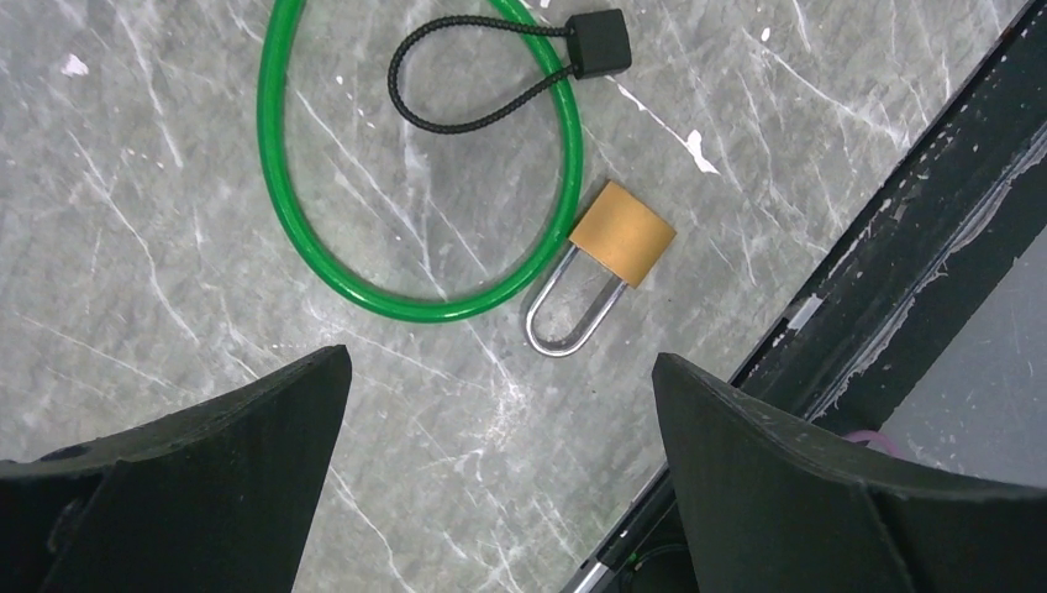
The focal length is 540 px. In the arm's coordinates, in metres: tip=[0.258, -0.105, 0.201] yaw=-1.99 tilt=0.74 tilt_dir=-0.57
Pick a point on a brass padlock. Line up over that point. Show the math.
Brass padlock: pixel (622, 234)
Where the gripper would land: (470, 278)
Offset right in the image ≈ 0.093 m
Offset up in the image ≈ 0.030 m
Image right, in the arm's axes = (cos(yaw), sin(yaw)) = (cos(-1.99), sin(-1.99)) = (-0.407, -0.913)
Image up, in the arm's axes = (-sin(yaw), cos(yaw)) = (0.913, -0.407)
Move = offset right * image right + offset up * image up = 0.093 * (-0.407, -0.913) + 0.030 * (0.913, -0.407) = (-0.010, -0.097) m
Target = tip + move = (0.258, -0.105) + (-0.010, -0.097) = (0.248, -0.202) m
Distance to move = sqrt((-0.010)^2 + (-0.097)^2) = 0.098 m
Lined up to begin with (within 0.02 m)? 0.098 >= 0.02, so no
